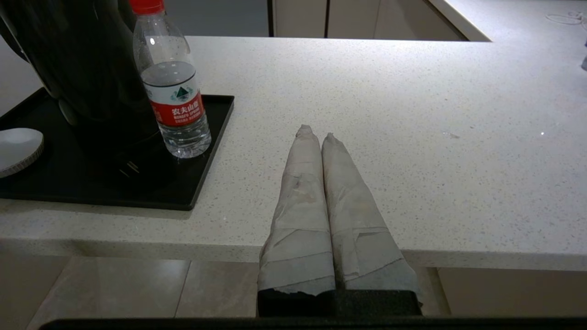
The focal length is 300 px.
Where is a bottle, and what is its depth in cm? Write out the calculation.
Location: (163, 62)
Edges: (143, 83), (195, 70)
Size in pixels = sqrt((195 - 143)^2 + (83 - 70)^2) = 54 px
Actual size ≈ 6.2 cm
Distance from the camera = focal length * actual size / size in pixels = 300 * 6.2 / 54 = 34.4 cm
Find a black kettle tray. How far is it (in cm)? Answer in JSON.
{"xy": [68, 178], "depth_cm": 39.4}
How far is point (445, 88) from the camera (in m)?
0.57
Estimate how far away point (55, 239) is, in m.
0.34
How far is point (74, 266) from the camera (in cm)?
115.4
